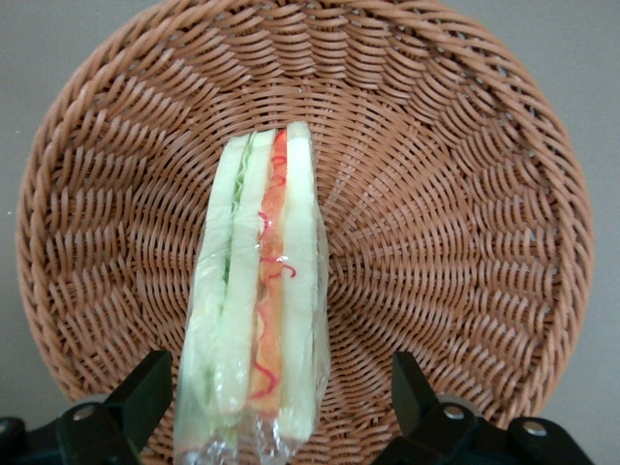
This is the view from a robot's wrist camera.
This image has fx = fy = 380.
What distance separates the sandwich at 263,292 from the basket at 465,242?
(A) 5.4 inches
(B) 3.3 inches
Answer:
A
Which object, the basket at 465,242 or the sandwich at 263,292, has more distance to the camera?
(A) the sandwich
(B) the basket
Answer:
B
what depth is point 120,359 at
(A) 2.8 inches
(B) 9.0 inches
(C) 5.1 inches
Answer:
B
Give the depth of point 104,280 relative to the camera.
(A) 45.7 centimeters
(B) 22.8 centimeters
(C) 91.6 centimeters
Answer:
B
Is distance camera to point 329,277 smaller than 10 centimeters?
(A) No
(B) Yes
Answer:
A
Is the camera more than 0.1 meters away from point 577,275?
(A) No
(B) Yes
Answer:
B
